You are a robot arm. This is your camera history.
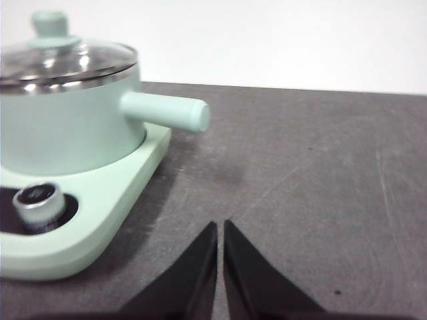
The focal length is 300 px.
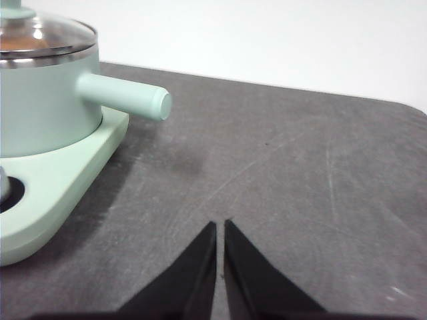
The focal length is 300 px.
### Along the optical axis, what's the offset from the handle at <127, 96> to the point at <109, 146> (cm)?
approx. 5.9 cm

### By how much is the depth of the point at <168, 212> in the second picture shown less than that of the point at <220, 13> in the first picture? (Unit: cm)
33.9 cm

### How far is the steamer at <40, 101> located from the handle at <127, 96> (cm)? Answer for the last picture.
approx. 7.1 cm

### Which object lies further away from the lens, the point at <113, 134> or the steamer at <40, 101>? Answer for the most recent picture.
the point at <113, 134>

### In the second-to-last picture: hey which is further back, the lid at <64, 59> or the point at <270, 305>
the lid at <64, 59>

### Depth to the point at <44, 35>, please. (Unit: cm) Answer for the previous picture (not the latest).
approx. 28.1 cm

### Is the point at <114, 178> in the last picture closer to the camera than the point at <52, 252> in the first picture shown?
nope

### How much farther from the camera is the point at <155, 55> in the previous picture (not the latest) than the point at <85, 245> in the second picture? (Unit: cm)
45.0 cm

